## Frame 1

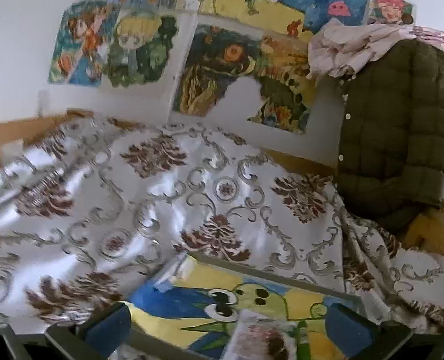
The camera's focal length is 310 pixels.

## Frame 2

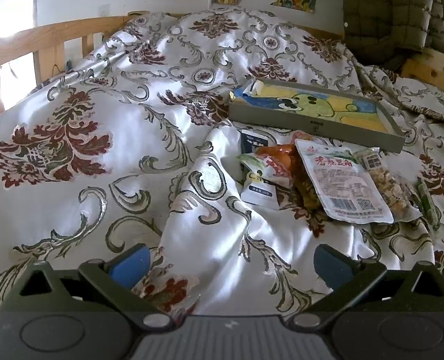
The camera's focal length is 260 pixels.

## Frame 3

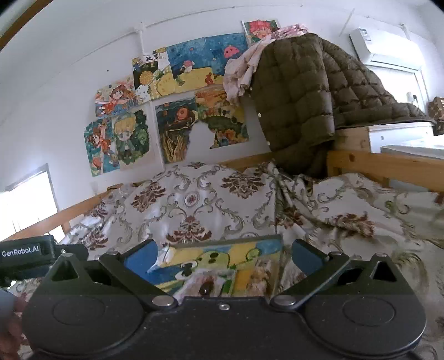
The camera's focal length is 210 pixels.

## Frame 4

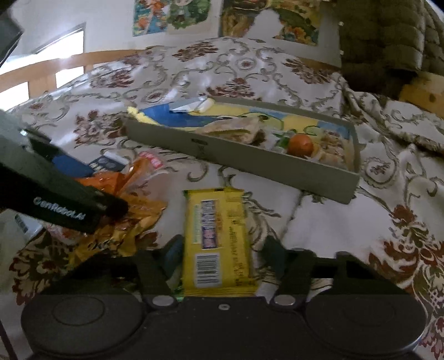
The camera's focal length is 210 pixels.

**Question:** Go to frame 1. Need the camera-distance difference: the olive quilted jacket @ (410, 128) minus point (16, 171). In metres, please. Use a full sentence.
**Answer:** Compared with point (16, 171), the olive quilted jacket @ (410, 128) is farther from the lens by 0.178 m.

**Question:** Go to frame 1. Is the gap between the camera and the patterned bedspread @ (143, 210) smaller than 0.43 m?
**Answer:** no

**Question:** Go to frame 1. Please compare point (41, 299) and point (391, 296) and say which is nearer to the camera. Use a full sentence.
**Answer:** Comparing point (41, 299) with point (391, 296), the nearer to the camera is point (41, 299).

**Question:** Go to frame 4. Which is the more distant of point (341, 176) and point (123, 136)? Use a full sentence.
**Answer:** Between point (123, 136) and point (341, 176), the one that lies farther from the camera is point (123, 136).

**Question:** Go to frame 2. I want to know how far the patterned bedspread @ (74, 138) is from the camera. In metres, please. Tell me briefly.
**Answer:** The patterned bedspread @ (74, 138) is at a depth of 0.276 m.

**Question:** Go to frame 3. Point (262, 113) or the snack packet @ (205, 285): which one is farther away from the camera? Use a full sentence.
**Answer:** Measured from the camera, the farther of point (262, 113) and the snack packet @ (205, 285) is point (262, 113).

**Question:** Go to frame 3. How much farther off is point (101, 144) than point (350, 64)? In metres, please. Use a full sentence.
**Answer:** The additional distance from the camera to point (101, 144), beyond point (350, 64), is 0.557 m.

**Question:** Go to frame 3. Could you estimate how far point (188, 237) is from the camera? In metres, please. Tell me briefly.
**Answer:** The camera depth at point (188, 237) is 0.650 m.

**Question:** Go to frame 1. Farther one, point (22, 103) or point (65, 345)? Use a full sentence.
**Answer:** Of point (22, 103) and point (65, 345), the more remote from the camera is point (22, 103).

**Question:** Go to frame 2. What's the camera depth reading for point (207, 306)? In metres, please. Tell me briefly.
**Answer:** The camera sees point (207, 306) at a depth of 0.155 m.

